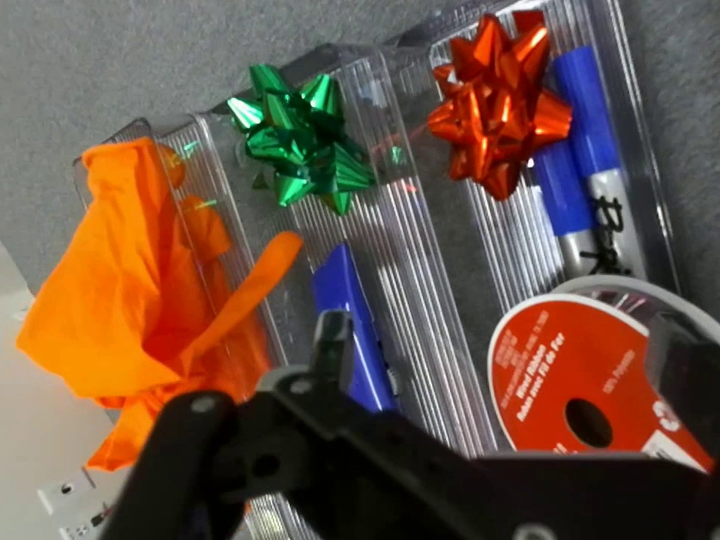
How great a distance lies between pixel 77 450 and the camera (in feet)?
5.280

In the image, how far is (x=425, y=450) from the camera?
0.291 feet

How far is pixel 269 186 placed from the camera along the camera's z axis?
9.70 inches

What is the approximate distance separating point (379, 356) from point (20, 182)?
18.25 inches

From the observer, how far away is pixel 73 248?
244 millimetres

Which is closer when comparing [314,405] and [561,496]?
[561,496]

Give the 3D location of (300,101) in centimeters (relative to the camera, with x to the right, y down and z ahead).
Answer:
(-2.3, -6.5, 21.6)

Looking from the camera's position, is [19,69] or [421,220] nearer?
[421,220]

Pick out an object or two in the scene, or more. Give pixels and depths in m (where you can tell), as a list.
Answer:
- blue cutter (348,300)
- orange cloth (138,300): 0.208 m
- red ribbon roll (546,367): 0.204 m
- green bow (303,146): 0.223 m
- red bow (501,106): 0.199 m
- clear ribbed plastic tray (406,263)

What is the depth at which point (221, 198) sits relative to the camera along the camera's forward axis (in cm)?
25.5

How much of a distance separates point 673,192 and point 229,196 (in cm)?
18.7

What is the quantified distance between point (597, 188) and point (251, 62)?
0.215 meters

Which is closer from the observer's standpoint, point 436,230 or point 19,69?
point 436,230

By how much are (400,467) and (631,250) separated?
15.3 cm

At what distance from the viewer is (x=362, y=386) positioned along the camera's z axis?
0.261m

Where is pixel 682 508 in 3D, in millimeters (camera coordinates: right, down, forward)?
(50, 37, 81)

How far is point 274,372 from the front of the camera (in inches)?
10.20

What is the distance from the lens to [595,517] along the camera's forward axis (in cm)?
8.1
